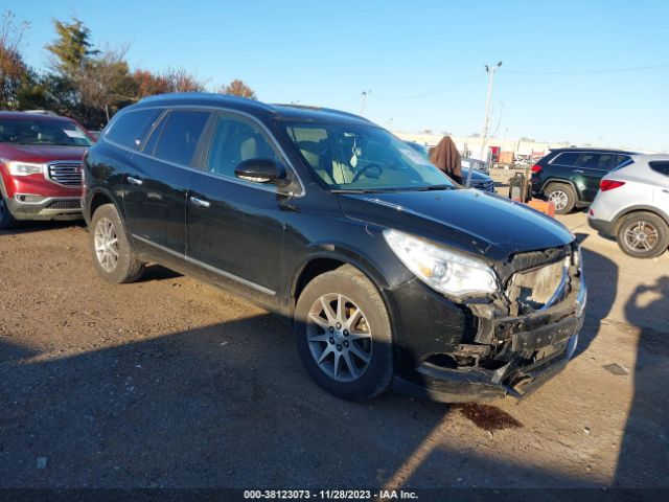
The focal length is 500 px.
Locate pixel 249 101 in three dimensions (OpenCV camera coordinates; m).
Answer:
(-0.72, -1.26, 4.21)

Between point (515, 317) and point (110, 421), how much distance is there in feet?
8.01

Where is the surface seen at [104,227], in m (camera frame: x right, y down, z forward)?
(-2.47, -0.25, 5.32)

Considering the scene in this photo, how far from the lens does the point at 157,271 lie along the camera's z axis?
231 inches

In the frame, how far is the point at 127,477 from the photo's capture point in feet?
8.14

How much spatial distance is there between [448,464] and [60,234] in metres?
6.92

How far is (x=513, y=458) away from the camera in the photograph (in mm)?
2871

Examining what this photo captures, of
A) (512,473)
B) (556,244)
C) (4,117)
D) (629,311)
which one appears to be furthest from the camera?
(4,117)

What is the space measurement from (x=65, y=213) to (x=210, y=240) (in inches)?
173

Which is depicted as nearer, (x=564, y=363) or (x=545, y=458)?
(x=545, y=458)

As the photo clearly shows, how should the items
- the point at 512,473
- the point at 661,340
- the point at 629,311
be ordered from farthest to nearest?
the point at 629,311, the point at 661,340, the point at 512,473

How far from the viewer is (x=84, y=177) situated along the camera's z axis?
5555mm

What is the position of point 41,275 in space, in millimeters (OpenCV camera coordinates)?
(-3278, 275, 5555)

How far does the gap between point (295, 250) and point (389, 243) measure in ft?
2.45

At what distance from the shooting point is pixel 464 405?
341 cm

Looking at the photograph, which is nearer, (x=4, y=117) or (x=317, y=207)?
(x=317, y=207)

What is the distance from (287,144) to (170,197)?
129cm

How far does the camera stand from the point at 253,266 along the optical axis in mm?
3752

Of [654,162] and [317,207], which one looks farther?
[654,162]

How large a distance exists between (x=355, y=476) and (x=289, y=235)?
5.26 ft

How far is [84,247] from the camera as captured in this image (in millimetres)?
6867

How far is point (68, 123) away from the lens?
337 inches

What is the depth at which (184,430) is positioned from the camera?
2895 mm
